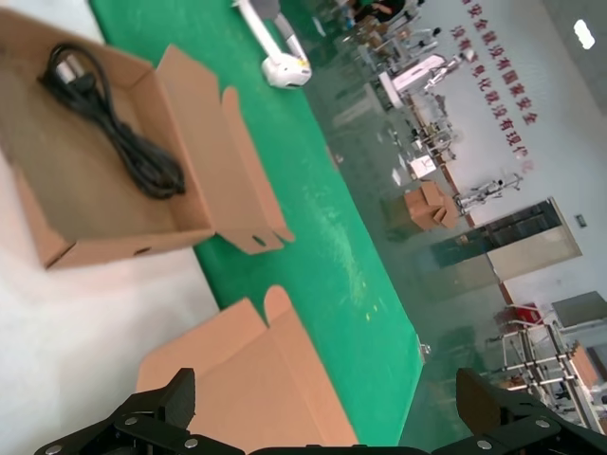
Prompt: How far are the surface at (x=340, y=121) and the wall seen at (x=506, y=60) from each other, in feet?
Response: 12.6

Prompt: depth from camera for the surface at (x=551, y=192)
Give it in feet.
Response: 19.2

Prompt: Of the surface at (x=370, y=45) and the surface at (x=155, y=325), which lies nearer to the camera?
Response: surface at (x=155, y=325)

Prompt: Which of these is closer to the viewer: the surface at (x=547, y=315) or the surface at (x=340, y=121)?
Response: surface at (x=340, y=121)

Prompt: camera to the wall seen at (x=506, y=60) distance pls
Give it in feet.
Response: 19.5

